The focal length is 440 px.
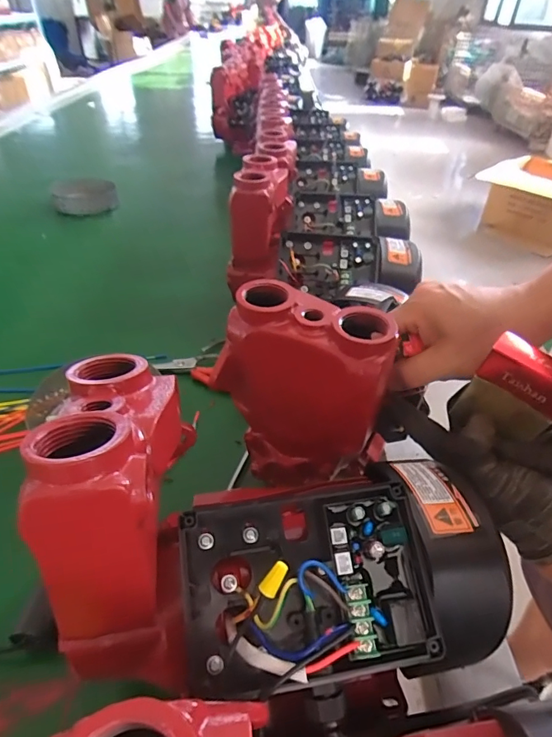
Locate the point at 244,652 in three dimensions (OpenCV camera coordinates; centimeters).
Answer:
(-1.5, 13.5, 20.6)

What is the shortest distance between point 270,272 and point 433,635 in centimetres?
45.0

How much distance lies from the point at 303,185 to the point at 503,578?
0.709m

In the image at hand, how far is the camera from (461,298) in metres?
0.330

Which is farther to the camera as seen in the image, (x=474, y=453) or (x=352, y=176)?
(x=352, y=176)

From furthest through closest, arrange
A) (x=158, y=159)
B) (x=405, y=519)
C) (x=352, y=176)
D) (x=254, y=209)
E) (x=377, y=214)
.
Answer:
1. (x=158, y=159)
2. (x=352, y=176)
3. (x=377, y=214)
4. (x=254, y=209)
5. (x=405, y=519)

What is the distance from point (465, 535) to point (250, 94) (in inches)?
51.64

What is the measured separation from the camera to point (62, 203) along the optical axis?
87.7cm

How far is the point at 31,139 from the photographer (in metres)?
1.301

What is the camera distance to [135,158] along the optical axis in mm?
1209

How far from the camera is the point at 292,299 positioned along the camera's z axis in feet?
1.007

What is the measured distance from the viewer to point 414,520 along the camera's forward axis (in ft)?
0.782

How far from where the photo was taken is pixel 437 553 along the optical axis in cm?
24.0

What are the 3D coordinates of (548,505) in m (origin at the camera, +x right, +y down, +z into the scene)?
(0.183, 0.091, 0.290)

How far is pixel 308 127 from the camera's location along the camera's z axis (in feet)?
3.344

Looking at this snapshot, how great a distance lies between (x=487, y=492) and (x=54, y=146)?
1.518 m

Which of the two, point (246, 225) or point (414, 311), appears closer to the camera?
point (414, 311)

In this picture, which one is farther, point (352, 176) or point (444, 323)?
point (352, 176)

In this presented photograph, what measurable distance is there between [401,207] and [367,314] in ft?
1.459

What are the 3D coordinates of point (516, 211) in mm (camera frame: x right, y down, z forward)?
(1368, -893, 2503)

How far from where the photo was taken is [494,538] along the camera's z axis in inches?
9.77

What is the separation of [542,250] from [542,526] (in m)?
2.483

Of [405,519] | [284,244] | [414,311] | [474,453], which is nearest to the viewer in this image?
[405,519]
